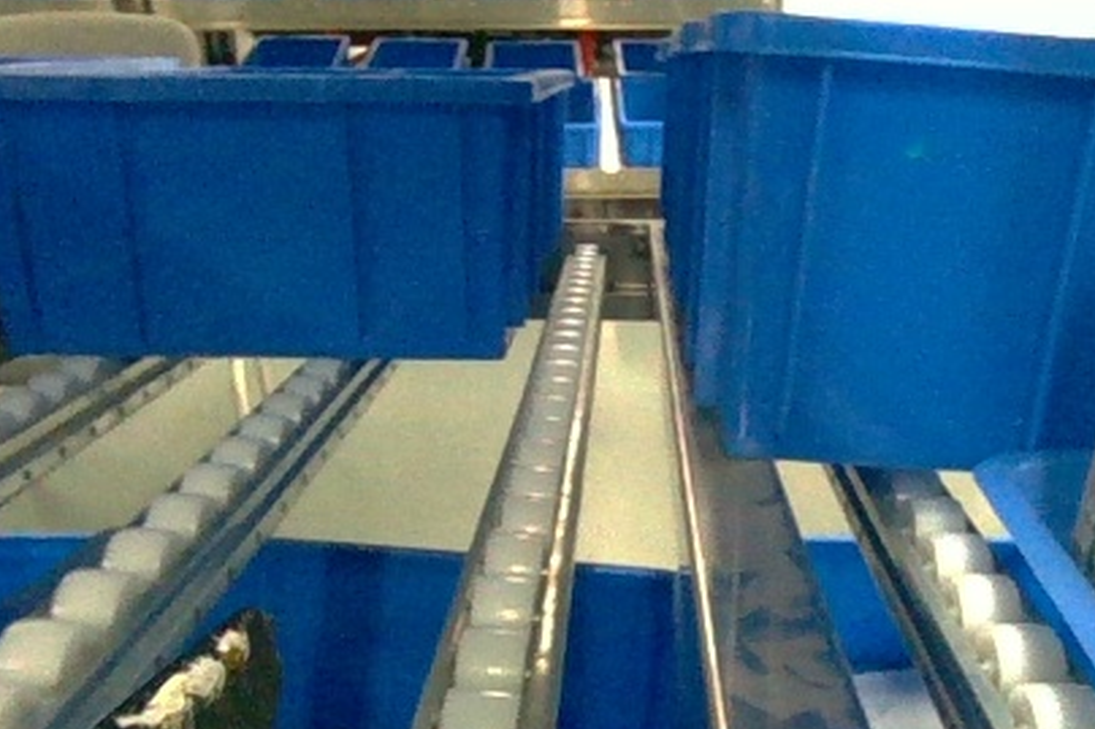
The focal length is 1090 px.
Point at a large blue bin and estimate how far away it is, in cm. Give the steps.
Pixel: (917, 210)
Edge pixels: (1052, 445), (1082, 42)
Apparent size = √((1082 − 1052)² + (445 − 42)²) = 404 px
Real size ≈ 15.4 cm
Distance from the camera = focal length × real size / apparent size = 1090 × 15.4 / 404 = 41.5 cm
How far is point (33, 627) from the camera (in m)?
0.36
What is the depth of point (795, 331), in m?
0.41
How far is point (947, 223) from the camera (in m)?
0.40
